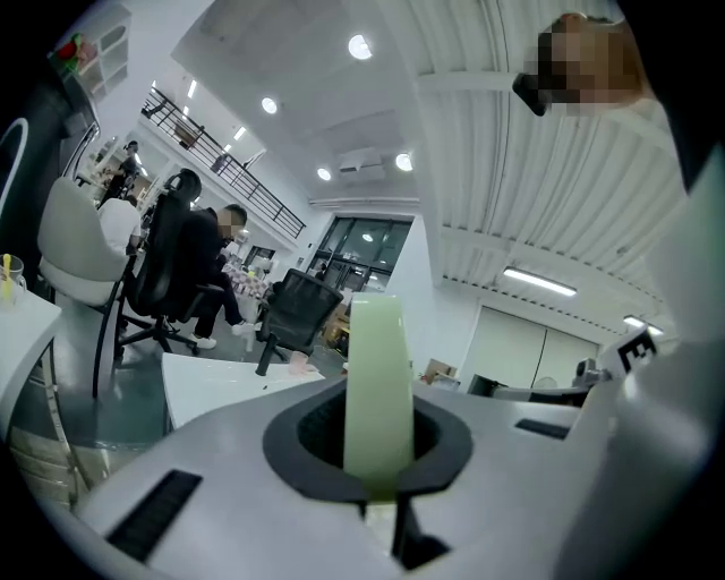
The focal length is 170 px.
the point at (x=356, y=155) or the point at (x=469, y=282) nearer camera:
point at (x=469, y=282)
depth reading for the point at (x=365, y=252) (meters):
5.6
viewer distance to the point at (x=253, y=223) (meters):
5.0
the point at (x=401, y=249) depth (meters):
5.1
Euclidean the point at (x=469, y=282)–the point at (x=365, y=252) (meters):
3.3
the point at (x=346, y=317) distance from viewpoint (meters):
4.5
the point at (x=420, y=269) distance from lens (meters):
4.3
